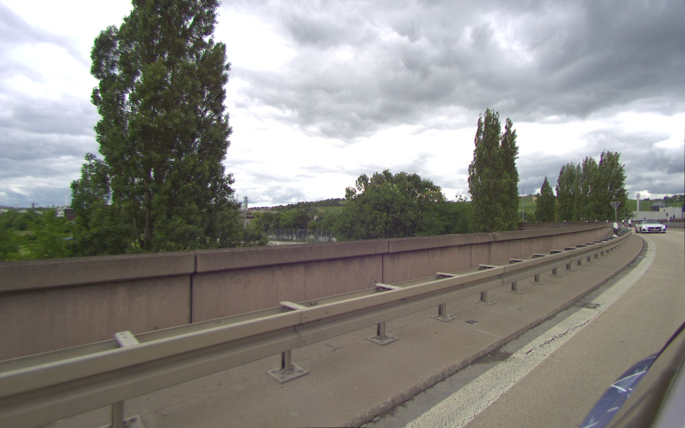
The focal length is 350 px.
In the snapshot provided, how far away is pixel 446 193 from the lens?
51229 millimetres

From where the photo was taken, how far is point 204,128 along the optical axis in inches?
614

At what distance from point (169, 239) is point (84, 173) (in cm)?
490

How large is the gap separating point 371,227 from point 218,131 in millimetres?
27860

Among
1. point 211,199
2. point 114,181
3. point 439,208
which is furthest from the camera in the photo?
point 439,208

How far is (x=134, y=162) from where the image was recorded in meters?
12.8

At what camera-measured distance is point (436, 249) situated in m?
6.68

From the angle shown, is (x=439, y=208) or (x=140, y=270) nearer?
(x=140, y=270)

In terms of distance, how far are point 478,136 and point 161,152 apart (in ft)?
130

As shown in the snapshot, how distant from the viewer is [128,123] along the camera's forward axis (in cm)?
1267

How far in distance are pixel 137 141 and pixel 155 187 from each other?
217 cm

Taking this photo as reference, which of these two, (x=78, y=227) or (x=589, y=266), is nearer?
(x=589, y=266)

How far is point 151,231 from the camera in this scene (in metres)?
12.6

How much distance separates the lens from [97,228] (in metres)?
12.4

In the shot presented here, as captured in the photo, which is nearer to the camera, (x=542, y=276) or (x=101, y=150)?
(x=542, y=276)

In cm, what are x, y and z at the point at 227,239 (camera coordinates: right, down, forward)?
(-486, 127, 1557)

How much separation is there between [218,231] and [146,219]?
3.13 metres

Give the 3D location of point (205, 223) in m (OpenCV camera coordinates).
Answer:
(-5.37, 0.53, 14.38)

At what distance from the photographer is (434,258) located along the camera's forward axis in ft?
21.8

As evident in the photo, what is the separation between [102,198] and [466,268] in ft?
41.4

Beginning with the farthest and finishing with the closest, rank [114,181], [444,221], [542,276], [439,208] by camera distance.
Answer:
[439,208], [444,221], [114,181], [542,276]

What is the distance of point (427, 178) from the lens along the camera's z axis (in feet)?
183

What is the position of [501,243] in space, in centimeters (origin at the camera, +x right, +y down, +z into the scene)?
(405, 80, 876)
